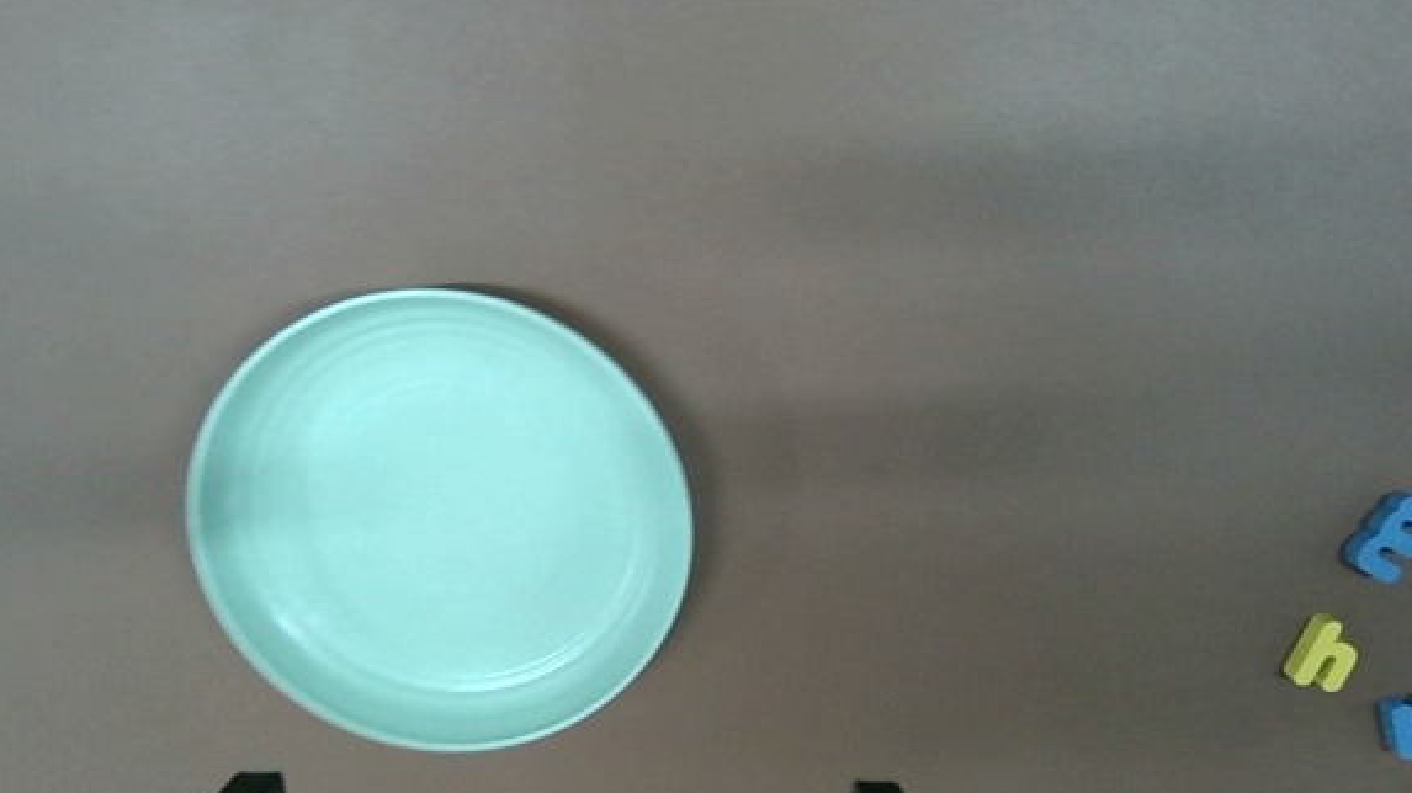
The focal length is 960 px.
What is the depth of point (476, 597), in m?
0.416
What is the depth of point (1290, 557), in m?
0.416
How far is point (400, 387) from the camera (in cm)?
38.4
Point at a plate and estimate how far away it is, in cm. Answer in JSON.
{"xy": [439, 528], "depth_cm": 40.5}
